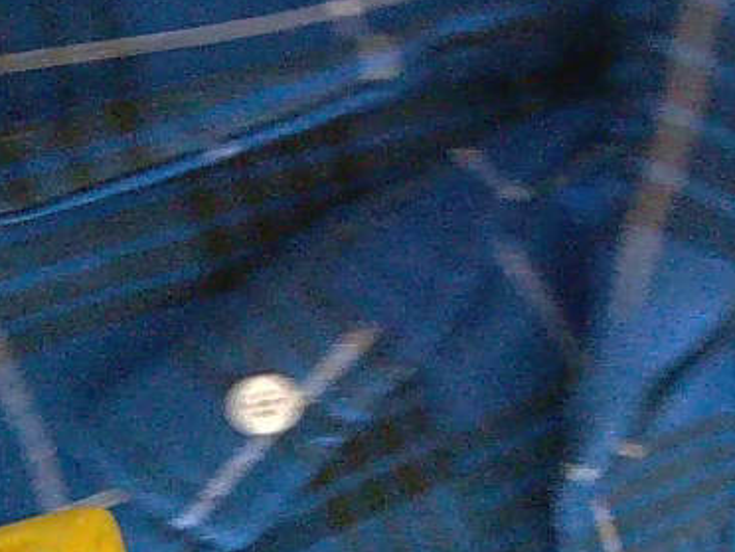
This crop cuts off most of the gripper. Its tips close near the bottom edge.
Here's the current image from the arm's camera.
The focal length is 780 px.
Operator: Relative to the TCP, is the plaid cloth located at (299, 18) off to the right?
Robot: no
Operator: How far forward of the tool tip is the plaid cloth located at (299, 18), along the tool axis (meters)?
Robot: around 0.099 m
